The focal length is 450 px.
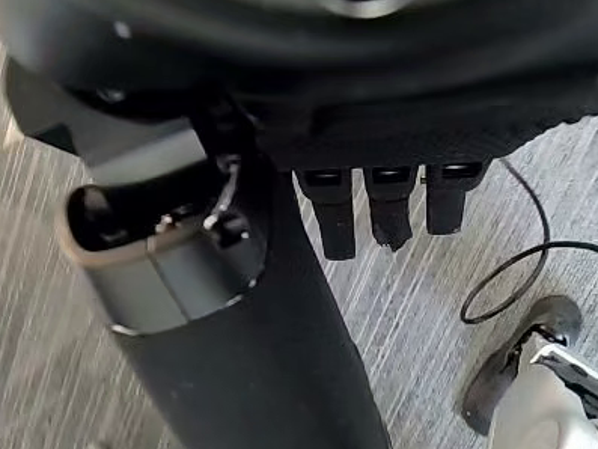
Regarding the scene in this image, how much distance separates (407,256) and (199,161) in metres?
0.54

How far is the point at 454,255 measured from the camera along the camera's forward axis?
0.56m

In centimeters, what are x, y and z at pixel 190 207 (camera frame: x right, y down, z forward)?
(-1.5, -0.2, 6.7)

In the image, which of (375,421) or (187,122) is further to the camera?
(375,421)

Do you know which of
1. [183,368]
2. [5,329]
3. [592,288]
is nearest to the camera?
[183,368]

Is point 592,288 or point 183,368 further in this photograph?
point 592,288

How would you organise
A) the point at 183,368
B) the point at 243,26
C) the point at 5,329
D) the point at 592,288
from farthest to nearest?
1. the point at 5,329
2. the point at 592,288
3. the point at 183,368
4. the point at 243,26

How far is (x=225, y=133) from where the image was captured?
0.214 feet

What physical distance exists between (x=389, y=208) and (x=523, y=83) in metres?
0.08

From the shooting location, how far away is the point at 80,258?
0.06m

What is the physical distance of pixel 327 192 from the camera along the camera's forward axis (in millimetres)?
115

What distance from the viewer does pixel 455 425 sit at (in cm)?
55.0

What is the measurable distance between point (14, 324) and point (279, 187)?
94.1cm

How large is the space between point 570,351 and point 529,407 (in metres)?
0.27

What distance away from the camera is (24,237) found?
2.767 ft

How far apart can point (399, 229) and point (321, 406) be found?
95mm

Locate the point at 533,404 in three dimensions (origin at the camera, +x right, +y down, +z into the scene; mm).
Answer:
(159, 121, 286)

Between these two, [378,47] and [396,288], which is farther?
[396,288]

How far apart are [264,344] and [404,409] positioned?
571 mm

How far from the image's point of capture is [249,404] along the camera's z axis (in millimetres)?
72

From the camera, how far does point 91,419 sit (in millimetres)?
776

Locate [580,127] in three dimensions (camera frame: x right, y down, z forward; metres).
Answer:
(0.324, -0.111, 0.524)

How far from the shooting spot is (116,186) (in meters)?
0.07
